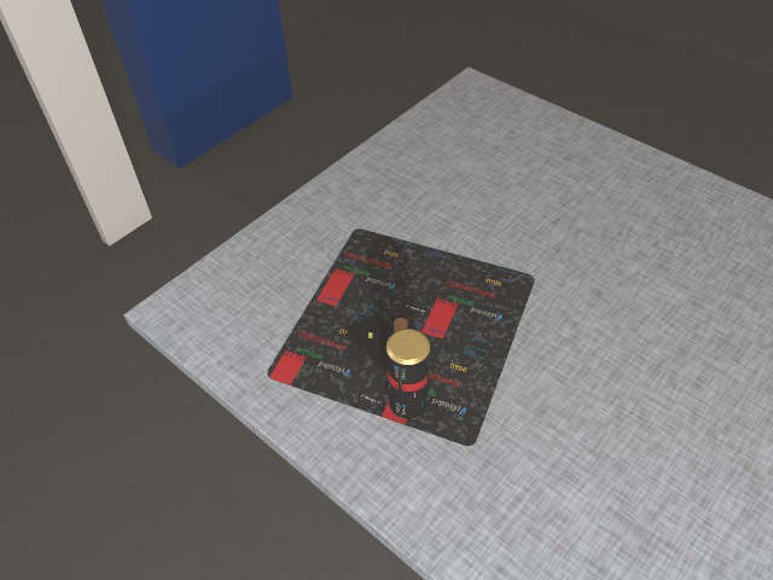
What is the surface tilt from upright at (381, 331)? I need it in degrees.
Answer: 90
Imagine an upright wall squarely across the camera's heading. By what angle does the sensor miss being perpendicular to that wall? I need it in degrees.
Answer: 41
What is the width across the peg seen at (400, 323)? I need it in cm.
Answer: 1.9
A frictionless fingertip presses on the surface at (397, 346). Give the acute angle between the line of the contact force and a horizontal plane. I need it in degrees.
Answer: 90
